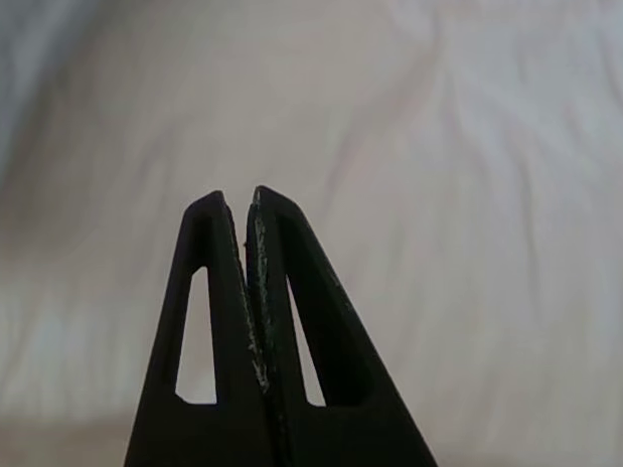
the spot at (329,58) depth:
16.8 inches
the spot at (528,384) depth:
13.8 inches
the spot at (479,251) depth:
14.5 inches
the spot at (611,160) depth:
16.3 inches
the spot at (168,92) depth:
15.6 inches
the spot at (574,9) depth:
18.9 inches
